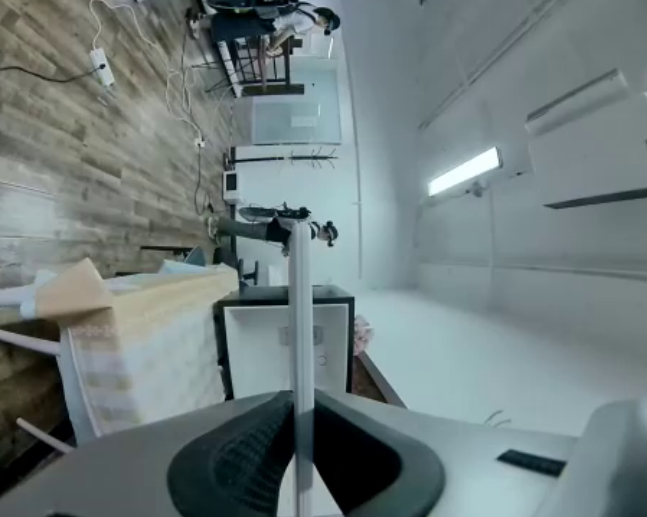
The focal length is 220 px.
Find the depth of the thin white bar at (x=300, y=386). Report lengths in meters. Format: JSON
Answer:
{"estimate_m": 0.087}
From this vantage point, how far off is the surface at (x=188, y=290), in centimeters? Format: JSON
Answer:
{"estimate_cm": 49.4}
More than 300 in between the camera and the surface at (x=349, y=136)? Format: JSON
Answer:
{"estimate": false}
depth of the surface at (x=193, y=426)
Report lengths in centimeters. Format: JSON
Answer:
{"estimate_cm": 5.5}
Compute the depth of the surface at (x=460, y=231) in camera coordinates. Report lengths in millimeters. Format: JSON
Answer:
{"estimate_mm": 2803}
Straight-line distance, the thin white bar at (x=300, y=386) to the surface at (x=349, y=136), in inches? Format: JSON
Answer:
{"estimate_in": 164.2}
